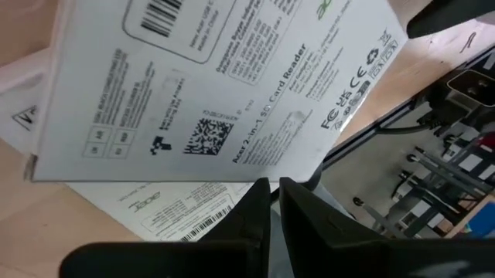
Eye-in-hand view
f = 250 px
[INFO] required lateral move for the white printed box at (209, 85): Left
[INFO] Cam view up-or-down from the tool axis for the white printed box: Up
